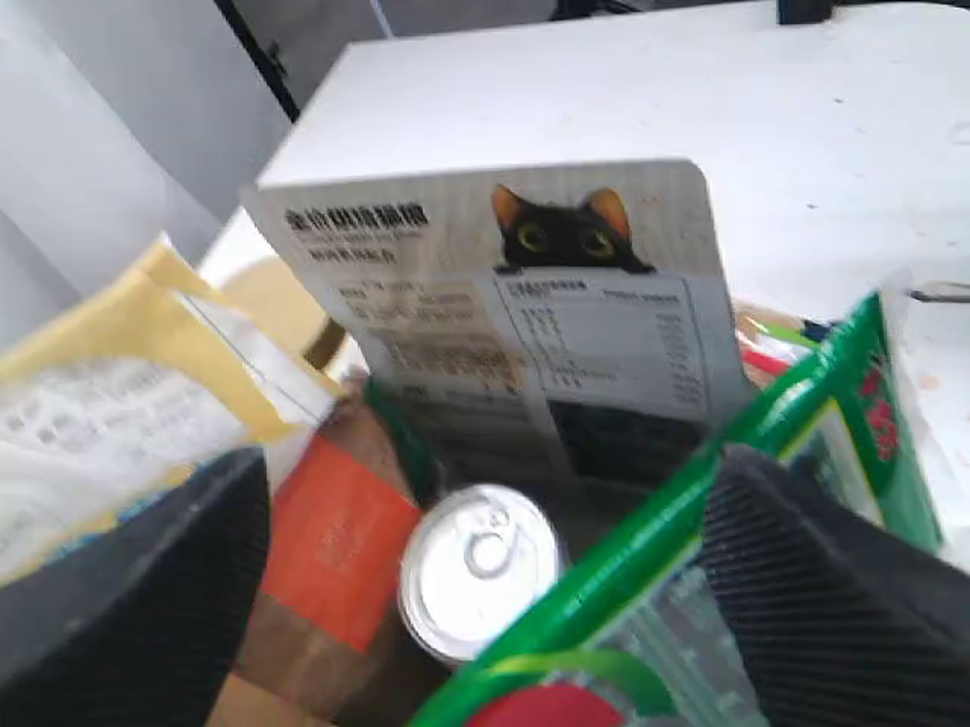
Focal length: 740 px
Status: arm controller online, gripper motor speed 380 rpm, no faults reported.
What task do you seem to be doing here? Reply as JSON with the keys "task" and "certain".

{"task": "reaching toward a group of packaged items, possibly to pick one up", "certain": false}

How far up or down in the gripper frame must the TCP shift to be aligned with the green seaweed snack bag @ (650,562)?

3.9 in down.

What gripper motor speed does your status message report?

380 rpm

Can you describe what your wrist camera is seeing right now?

I'm looking down at a cluster of packaged items on a white surface, including a light-coloured package with a cat's face printed on it, a can, and a shiny package with green edges. A yellow and white wrapper is on the left. Two dark, blurry gripper fingers show at the lower left and lower right.

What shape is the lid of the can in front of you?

The lid of the can is round.

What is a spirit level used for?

A spirit level is used to check whether a surface is perfectly horizontal or vertical.

